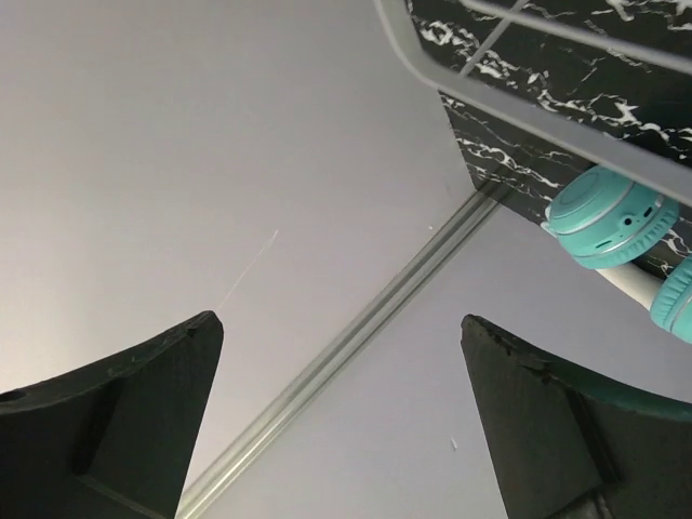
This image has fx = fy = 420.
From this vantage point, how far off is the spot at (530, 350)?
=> About 4.0 inches
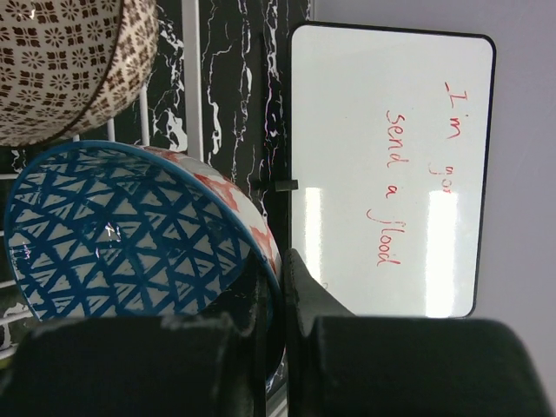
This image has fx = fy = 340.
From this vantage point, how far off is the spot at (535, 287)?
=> About 19.7 inches
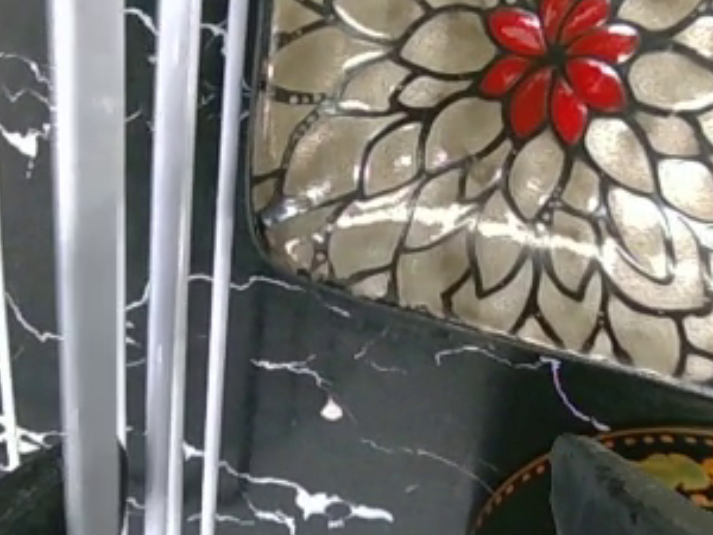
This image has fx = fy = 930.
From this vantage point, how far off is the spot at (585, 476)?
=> About 5.1 inches
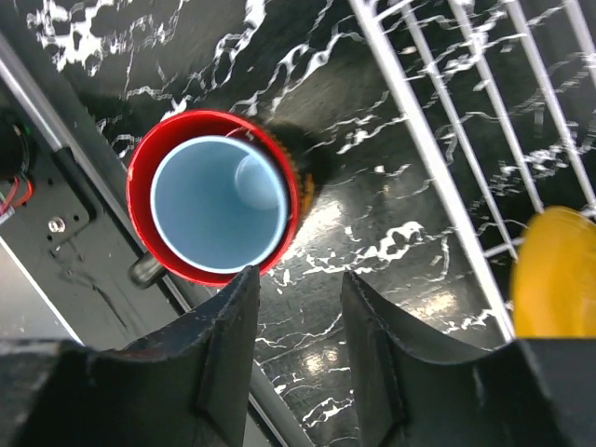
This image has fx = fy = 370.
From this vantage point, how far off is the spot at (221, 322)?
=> About 3.4 inches
